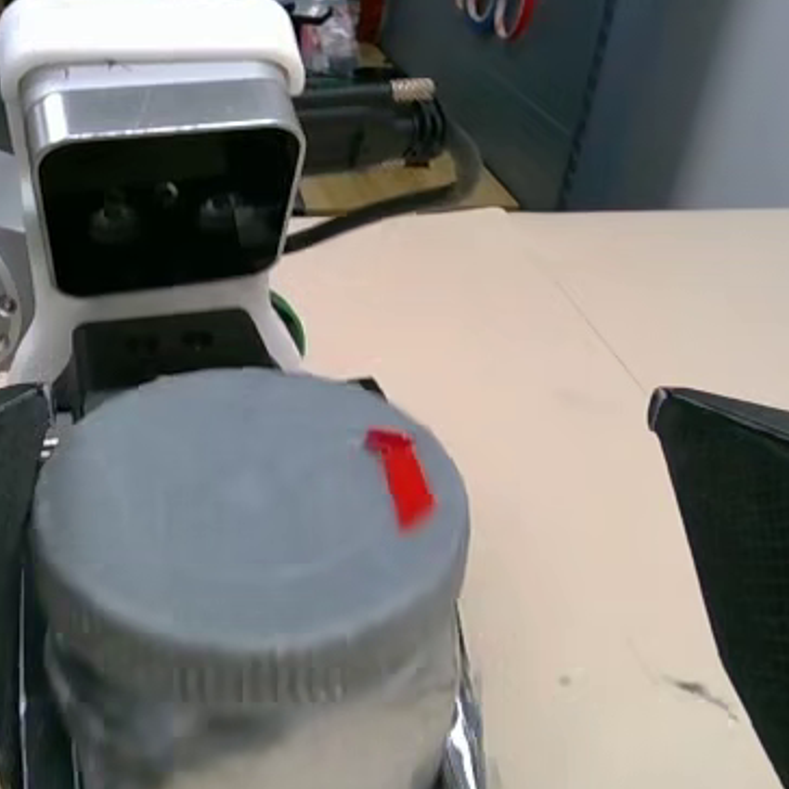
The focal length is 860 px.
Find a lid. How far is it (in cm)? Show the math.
Pixel: (233, 562)
Edges: (35, 537), (467, 537)
Span in the image = 467 − 35 = 432 px
Real span ≈ 4.3 cm
Depth = focal length × real span / span in the image = 860 × 4.3 / 432 = 8.6 cm
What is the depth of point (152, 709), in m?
0.08
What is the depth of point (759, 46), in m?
0.88
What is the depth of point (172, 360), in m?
0.15
